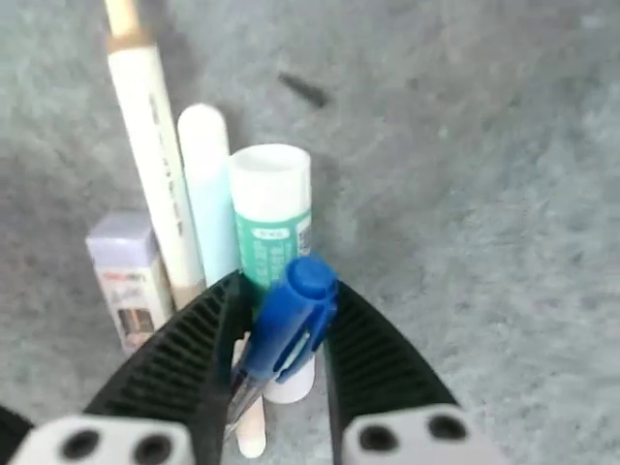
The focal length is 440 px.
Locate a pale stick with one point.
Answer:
(208,185)

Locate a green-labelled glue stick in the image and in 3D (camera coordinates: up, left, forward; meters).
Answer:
(273, 207), at (0.005, 0.007, 0.102)

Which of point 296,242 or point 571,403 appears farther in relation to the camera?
point 571,403

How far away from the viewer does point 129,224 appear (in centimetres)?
11.9

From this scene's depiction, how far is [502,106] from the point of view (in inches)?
4.01

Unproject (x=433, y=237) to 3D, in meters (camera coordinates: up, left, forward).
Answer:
(-0.003, -0.036, 0.123)

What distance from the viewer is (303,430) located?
0.176 meters

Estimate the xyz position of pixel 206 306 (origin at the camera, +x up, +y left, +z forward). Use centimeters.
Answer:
(-1.9, 2.4, 10.8)

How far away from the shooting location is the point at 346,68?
0.325 feet

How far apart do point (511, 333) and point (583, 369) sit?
0.032 metres

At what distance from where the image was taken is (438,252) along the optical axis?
12.5 cm

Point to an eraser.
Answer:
(127, 276)

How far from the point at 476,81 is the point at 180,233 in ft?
0.265

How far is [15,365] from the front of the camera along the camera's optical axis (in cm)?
16.3

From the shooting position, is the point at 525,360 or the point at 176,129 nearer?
the point at 176,129

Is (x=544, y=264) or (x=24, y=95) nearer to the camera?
(x=24, y=95)

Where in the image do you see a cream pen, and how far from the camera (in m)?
(150, 127), 0.100 m

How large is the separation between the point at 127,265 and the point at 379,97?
7.9 cm

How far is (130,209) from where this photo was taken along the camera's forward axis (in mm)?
122

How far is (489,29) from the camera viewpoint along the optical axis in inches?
3.67

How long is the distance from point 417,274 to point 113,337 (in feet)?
0.342

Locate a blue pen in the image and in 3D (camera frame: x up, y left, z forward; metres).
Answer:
[289,325], at (-0.023, 0.004, 0.102)
